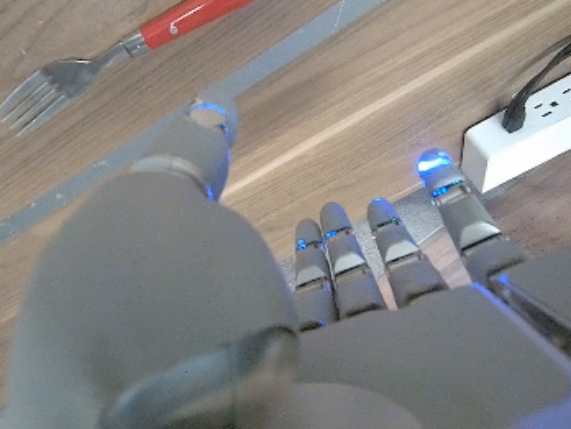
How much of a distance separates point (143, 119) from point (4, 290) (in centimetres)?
25.1

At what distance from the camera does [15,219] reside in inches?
12.18

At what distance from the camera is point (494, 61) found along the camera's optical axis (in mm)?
363

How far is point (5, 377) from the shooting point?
50.2 cm

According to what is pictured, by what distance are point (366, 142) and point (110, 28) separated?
0.843ft

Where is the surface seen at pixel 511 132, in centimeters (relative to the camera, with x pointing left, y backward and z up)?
(-24.1, -40.3, 8.1)

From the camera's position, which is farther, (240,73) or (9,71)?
(240,73)

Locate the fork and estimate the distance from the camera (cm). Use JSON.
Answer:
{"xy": [128, 46], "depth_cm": 23.1}

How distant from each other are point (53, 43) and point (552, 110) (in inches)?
18.21

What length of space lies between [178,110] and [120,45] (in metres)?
0.064

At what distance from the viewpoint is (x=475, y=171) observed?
452 mm

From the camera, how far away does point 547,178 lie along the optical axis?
498 millimetres

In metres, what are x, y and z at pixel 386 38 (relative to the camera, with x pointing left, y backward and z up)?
(-0.081, -0.303, 0.131)

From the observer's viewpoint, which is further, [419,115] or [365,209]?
[365,209]

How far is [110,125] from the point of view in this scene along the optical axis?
0.902 ft

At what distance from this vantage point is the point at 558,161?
50.1 cm

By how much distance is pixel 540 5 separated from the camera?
0.332 metres

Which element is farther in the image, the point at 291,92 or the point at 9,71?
the point at 291,92
